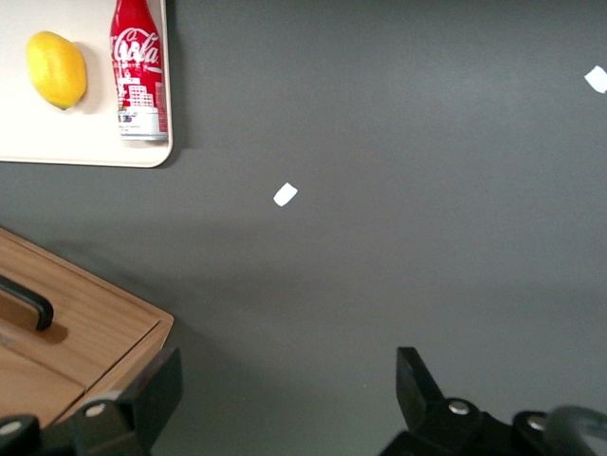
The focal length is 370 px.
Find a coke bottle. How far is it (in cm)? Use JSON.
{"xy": [137, 66], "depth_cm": 39.2}
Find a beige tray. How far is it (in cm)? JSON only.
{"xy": [57, 133], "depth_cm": 46.5}
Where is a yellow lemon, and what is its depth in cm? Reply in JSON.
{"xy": [57, 68], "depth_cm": 40.6}
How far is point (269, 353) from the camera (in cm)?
51.5
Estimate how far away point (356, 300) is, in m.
0.484
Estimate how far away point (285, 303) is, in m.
0.494
